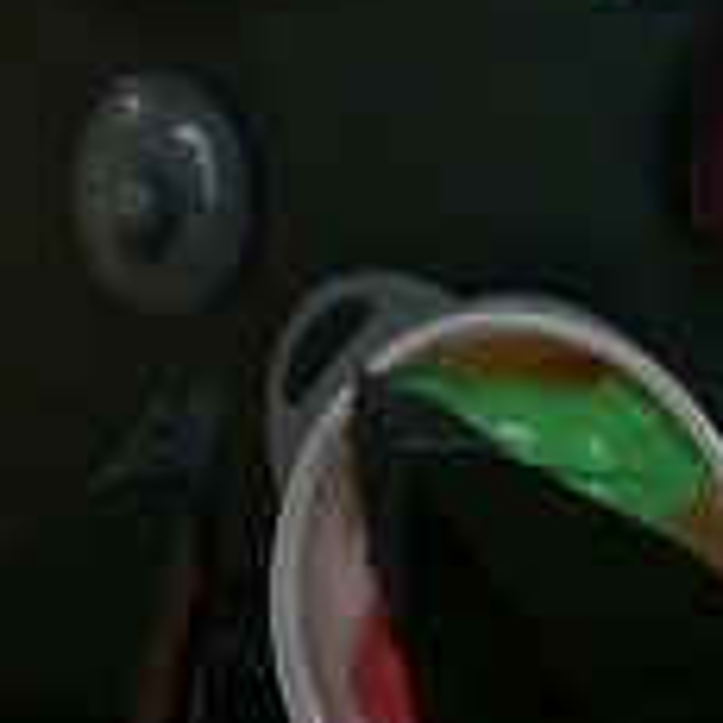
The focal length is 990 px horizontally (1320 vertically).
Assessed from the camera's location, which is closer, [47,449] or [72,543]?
[72,543]

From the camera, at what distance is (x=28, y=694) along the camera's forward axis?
0.248ft

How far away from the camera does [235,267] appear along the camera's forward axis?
0.289m

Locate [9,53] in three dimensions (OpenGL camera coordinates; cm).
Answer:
(-11.2, 7.3, -30.1)

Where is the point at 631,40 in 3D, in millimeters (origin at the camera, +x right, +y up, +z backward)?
(70, 63, -267)

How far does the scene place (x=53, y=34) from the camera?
0.297 meters

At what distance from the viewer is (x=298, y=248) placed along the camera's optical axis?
11.43 inches

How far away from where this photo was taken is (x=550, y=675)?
8.2 centimetres

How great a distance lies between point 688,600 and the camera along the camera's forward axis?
0.087m

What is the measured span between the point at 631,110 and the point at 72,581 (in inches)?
8.41

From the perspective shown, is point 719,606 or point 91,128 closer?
point 719,606

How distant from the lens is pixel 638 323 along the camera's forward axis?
27.5 cm

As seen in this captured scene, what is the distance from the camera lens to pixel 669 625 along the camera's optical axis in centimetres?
8.4

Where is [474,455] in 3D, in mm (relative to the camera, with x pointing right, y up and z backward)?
(13, -8, -115)

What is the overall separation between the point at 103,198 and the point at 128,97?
0.93 inches

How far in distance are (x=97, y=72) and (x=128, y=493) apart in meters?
0.212

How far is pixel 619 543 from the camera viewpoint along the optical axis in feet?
0.316

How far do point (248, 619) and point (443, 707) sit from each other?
0.195m

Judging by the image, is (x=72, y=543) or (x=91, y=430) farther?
(x=91, y=430)
